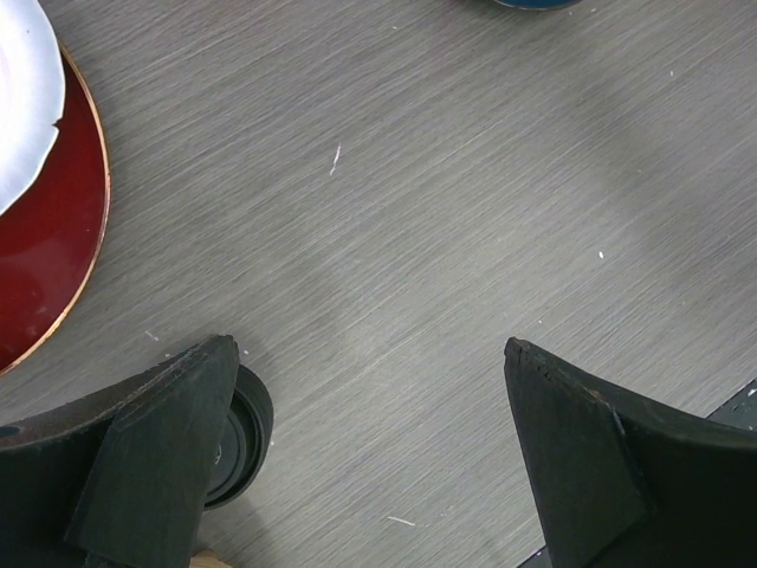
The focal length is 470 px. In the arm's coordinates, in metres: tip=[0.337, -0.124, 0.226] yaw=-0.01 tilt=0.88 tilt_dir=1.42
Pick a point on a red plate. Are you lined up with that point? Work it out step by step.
Red plate: pixel (53, 227)
Where the gripper would land if lowered vertically: (323, 306)
Error right in the image: about -0.183 m
Error up in the image: about 0.055 m
Image right, in the arm's axes = (cos(yaw), sin(yaw)) = (cos(-0.01), sin(-0.01)) = (1.000, -0.010)
Image up, in the arm's axes = (-sin(yaw), cos(yaw)) = (0.010, 1.000)
Move = error right * image right + error up * image up = -0.183 * (1.000, -0.010) + 0.055 * (0.010, 1.000) = (-0.182, 0.057) m
New position = tip + move = (0.337, -0.124) + (-0.182, 0.057) = (0.155, -0.067) m
Length of the move = sqrt((-0.182)^2 + 0.057^2) = 0.191 m
Lined up (within 0.02 m)? 0.191 >= 0.02, so no
